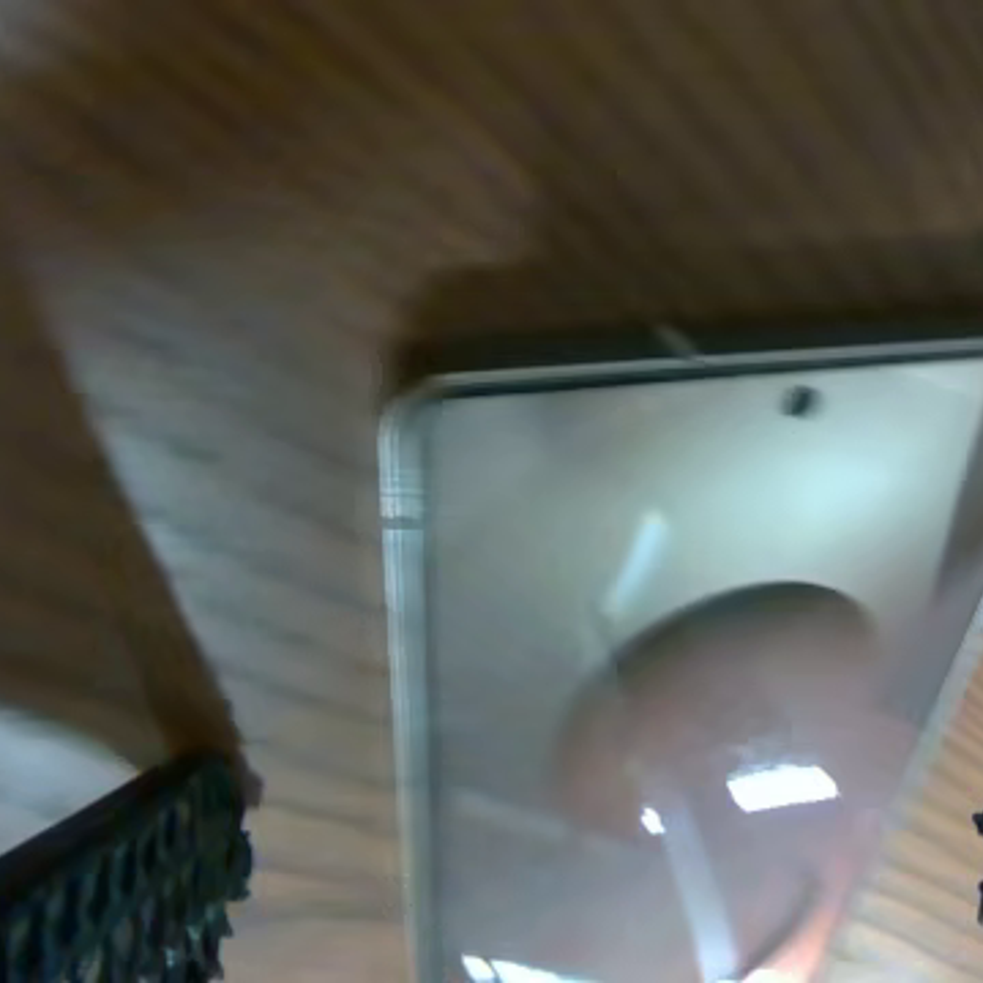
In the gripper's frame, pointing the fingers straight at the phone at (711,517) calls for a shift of 1.0 centimetres to the right and 2.8 centimetres up.
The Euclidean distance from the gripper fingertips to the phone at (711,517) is 3.3 centimetres.
